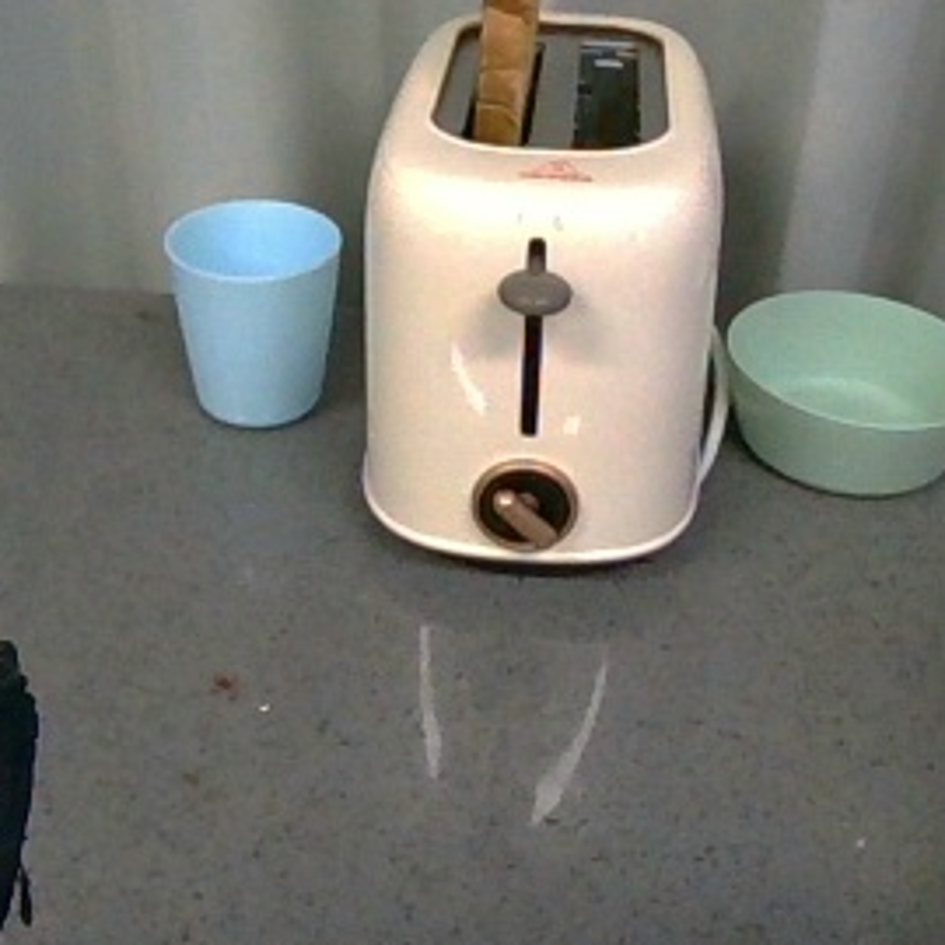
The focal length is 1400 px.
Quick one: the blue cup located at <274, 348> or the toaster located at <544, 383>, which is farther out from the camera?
The blue cup

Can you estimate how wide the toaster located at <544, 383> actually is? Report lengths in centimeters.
12.5 centimeters

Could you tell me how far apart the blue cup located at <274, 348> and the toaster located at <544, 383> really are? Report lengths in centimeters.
17.2 centimeters

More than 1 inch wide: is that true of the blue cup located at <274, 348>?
Yes

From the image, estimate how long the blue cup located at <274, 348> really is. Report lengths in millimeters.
109 millimeters

